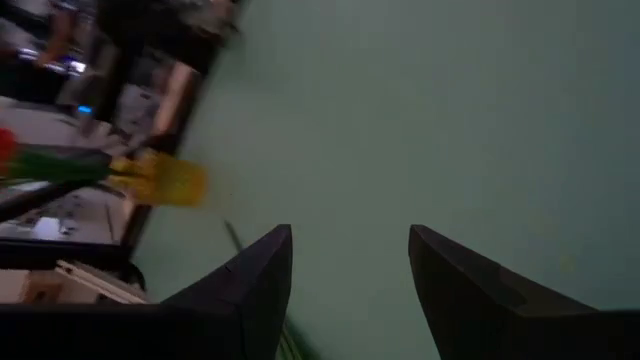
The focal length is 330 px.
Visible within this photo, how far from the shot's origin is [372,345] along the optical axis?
216 mm

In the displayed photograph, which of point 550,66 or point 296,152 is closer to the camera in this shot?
point 550,66

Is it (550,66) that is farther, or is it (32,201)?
(32,201)

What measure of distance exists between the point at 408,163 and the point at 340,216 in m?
0.069

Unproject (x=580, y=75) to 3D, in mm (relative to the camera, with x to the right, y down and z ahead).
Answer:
(135, -56, 168)

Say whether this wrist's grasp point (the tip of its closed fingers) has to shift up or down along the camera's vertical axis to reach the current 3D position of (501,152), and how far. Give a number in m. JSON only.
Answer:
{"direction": "up", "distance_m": 0.036}

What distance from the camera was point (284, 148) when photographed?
330mm

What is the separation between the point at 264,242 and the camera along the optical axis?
0.088m

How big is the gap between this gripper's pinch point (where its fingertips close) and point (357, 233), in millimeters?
137

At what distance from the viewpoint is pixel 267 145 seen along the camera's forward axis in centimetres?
35.2

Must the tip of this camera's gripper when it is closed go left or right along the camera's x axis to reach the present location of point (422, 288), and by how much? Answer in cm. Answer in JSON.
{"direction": "right", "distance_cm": 1.8}

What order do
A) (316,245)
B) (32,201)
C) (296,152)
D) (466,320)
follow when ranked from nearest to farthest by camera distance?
(466,320) < (316,245) < (296,152) < (32,201)

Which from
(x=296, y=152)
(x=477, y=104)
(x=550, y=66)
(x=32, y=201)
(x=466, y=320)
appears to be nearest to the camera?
(x=466, y=320)

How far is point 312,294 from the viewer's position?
0.858ft

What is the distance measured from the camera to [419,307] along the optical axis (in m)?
0.199

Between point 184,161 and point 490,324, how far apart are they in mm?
440

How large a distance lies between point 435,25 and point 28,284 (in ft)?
18.613

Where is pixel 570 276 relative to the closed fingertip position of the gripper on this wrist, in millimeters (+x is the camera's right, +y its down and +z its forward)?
(108, 26, 44)

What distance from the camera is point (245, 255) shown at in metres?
0.079

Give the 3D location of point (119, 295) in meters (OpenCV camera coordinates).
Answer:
(-0.302, 0.169, 0.479)

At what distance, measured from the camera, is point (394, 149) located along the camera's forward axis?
0.781 feet

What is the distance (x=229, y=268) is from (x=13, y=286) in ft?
19.200

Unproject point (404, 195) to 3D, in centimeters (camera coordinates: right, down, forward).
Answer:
(5.7, 0.9, 22.4)

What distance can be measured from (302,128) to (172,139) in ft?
0.926

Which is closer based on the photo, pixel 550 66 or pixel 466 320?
pixel 466 320

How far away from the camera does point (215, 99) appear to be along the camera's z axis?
46.2cm

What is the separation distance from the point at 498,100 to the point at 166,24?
1.440ft
